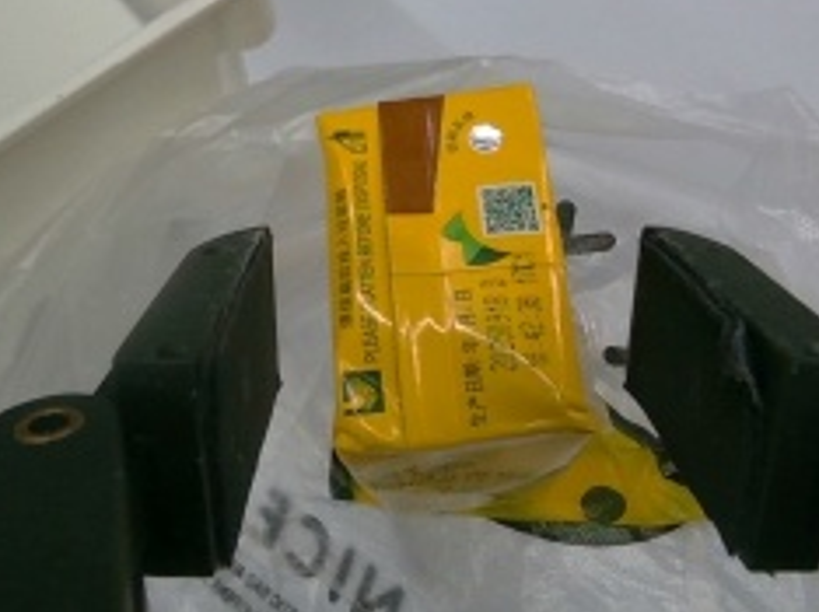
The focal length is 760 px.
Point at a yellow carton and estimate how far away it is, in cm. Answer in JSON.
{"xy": [453, 302], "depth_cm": 12.2}
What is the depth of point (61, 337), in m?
0.201
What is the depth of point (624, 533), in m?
0.206
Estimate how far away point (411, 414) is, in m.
0.117
